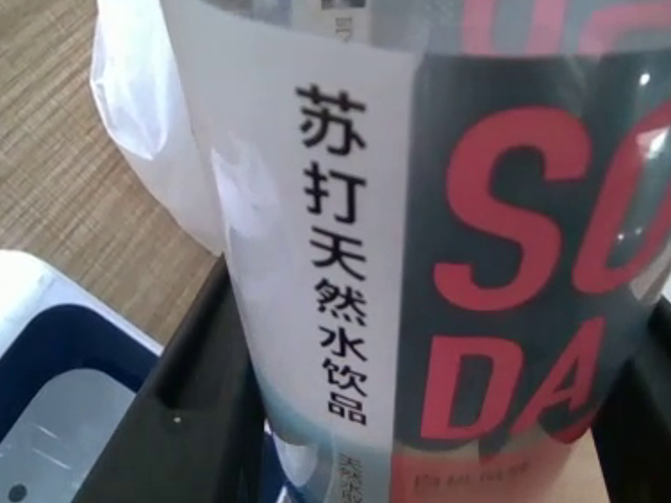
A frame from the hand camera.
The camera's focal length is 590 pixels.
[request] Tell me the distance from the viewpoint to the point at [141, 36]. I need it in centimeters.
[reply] Approximately 19.3 cm.
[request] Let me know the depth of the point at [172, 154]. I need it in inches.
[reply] Approximately 8.3 in.
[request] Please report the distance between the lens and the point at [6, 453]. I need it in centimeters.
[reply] Approximately 18.7 cm.
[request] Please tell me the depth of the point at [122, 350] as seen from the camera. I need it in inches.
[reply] Approximately 8.4 in.
